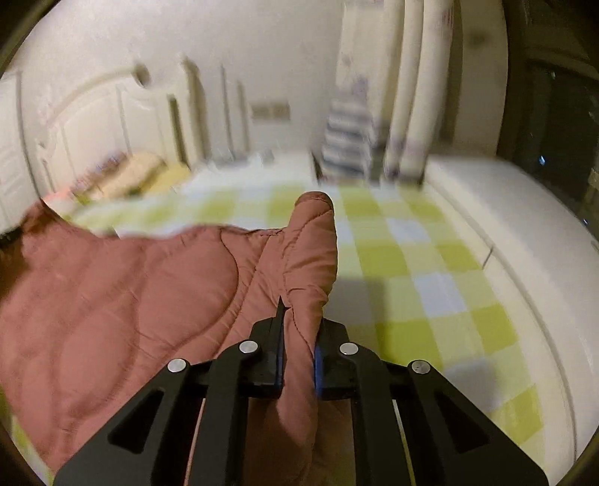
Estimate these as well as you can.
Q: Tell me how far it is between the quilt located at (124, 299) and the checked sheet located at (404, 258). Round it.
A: Approximately 0.31 meters.
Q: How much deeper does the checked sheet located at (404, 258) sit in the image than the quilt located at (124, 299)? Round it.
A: The checked sheet located at (404, 258) sits 0.11 meters further back.
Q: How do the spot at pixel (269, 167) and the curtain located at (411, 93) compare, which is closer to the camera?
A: The curtain located at (411, 93), it seems.
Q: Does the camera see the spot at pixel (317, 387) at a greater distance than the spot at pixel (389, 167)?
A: no
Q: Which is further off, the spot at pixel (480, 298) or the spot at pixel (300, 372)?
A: The spot at pixel (480, 298) sits farther back.
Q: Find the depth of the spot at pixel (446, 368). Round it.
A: I'd estimate 0.16 meters.
